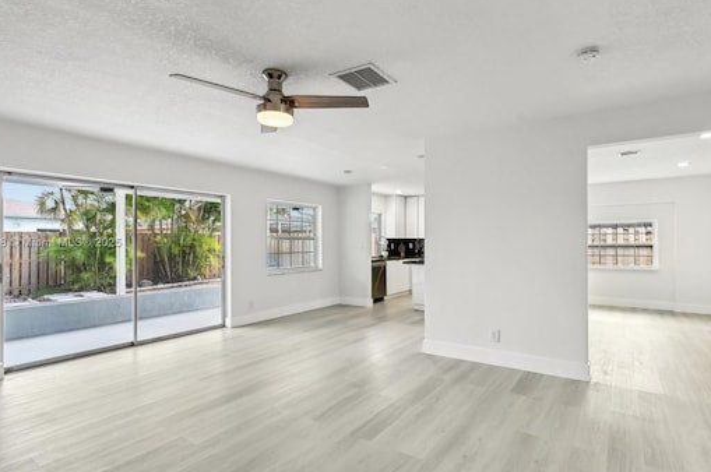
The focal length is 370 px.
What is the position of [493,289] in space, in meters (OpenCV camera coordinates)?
(1.50, 0.58, 3.80)

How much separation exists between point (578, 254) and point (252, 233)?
490 cm

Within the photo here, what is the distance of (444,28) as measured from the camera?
2.07 m

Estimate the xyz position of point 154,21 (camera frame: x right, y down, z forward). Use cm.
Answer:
(-108, -117, 215)

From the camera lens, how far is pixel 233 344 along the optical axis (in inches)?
196

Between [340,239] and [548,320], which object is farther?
[340,239]

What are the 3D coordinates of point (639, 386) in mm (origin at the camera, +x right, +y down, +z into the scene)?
(2565, 1357, 3048)

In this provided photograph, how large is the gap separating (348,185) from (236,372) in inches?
190

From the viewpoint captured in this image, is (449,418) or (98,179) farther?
(98,179)

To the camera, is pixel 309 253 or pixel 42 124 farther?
pixel 309 253

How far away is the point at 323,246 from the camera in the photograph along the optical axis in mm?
7732

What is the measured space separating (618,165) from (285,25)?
5.44 meters

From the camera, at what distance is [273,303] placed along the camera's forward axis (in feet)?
21.8

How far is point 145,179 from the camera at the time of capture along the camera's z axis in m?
5.03

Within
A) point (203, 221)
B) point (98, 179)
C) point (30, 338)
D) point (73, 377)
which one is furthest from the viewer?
point (203, 221)

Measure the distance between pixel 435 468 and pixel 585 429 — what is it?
1186 millimetres

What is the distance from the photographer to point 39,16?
7.06ft

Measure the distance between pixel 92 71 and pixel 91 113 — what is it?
1.06 metres

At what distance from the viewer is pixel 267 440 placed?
2490mm

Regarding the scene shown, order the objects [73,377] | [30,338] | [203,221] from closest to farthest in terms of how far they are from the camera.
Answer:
[73,377], [30,338], [203,221]

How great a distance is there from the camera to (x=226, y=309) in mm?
6033

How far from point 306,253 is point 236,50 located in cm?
541

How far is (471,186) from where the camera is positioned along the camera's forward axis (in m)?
3.99
